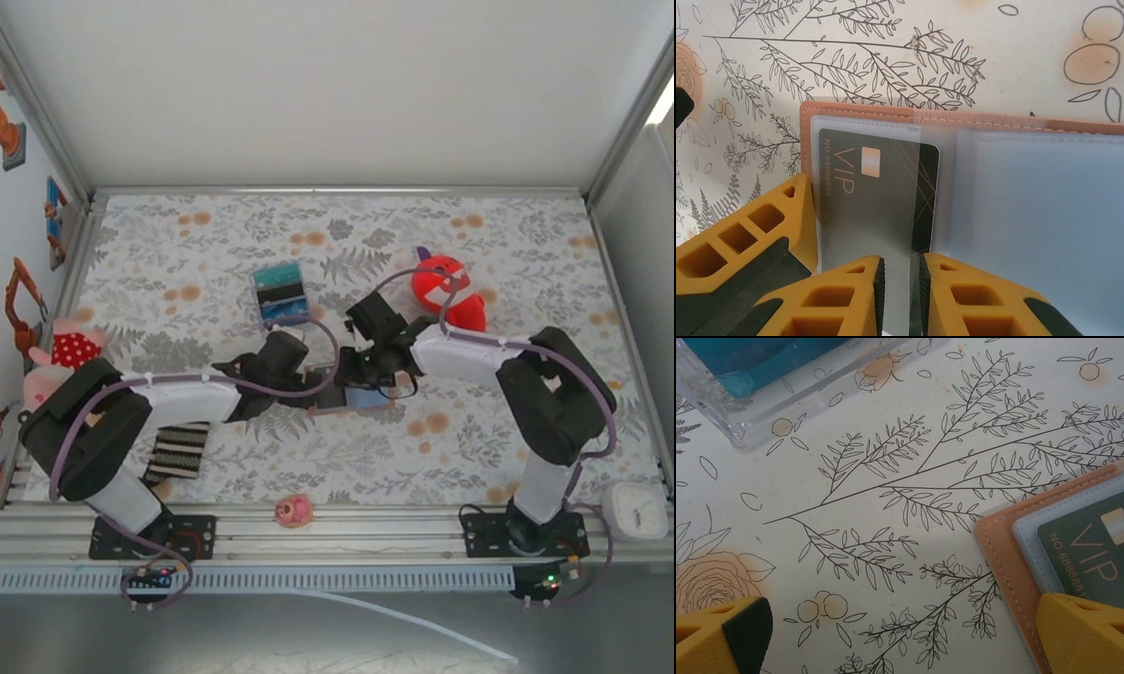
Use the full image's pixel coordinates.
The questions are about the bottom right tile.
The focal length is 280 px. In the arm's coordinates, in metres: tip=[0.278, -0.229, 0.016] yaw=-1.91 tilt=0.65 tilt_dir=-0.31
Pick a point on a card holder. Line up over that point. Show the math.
Card holder: at (1005, 548)
Where the gripper would land: (903, 605)
Error right in the picture ≈ 0.038 m
Error up in the picture ≈ 0.021 m
Picture right, in the arm's axes = (cos(yaw), sin(yaw)) = (cos(-1.91), sin(-1.91)) = (-0.333, -0.943)
Picture up, in the arm's axes = (-sin(yaw), cos(yaw)) = (0.943, -0.333)
Move = error right · picture right + error up · picture up = 0.038 · (-0.333, -0.943) + 0.021 · (0.943, -0.333) = (0.007, -0.043) m
Goal = tip + move = (0.278, -0.229) + (0.007, -0.043) = (0.285, -0.272) m
Length of the move = √(0.007² + (-0.043)²) = 0.044 m
Lined up to begin with (within 0.02 m)? 0.044 ≥ 0.02, so no
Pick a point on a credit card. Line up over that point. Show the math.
Credit card: at (1089, 548)
Where the gripper would land: (903, 605)
Error right in the picture ≈ 0.064 m
Error up in the picture ≈ 0.019 m
Picture right, in the arm's axes = (cos(yaw), sin(yaw)) = (cos(-1.91), sin(-1.91)) = (-0.333, -0.943)
Picture up, in the arm's axes = (-sin(yaw), cos(yaw)) = (0.943, -0.333)
Move = error right · picture right + error up · picture up = 0.064 · (-0.333, -0.943) + 0.019 · (0.943, -0.333) = (-0.003, -0.067) m
Goal = tip + move = (0.278, -0.229) + (-0.003, -0.067) = (0.275, -0.296) m
Length of the move = √((-0.003)² + (-0.067)²) = 0.067 m
Lined up to begin with (within 0.02 m)? 0.067 ≥ 0.02, so no
